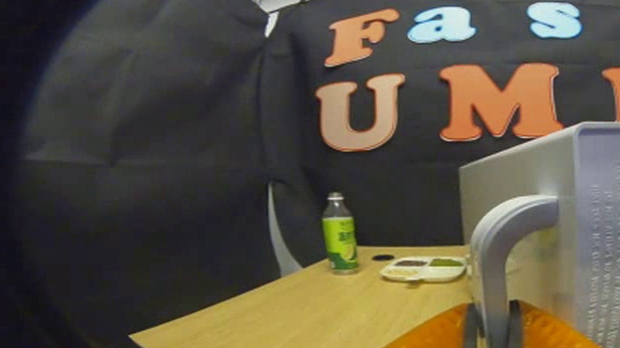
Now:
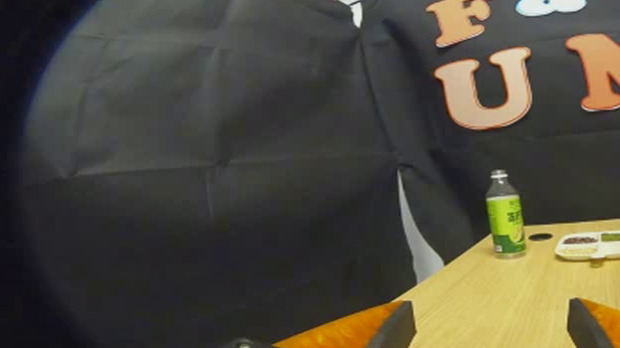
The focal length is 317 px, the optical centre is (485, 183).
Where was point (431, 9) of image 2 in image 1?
[333, 27]
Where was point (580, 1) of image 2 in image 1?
[470, 30]
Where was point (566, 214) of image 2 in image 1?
[413, 238]
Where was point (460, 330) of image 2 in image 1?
[266, 329]
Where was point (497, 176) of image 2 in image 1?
[333, 198]
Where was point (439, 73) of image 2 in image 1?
[320, 92]
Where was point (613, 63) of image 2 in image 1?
[480, 94]
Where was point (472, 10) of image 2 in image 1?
[368, 32]
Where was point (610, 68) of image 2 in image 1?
[476, 99]
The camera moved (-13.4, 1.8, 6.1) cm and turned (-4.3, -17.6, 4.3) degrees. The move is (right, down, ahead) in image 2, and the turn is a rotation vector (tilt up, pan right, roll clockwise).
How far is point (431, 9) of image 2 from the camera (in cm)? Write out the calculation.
Same point in image 1: (333, 27)
Lens distortion: too large to triangulate
Depth by eye ~ 98.6 cm
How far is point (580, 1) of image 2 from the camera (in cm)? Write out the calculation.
Same point in image 1: (470, 30)
Lens distortion: too large to triangulate
Depth by eye ~ 84.0 cm
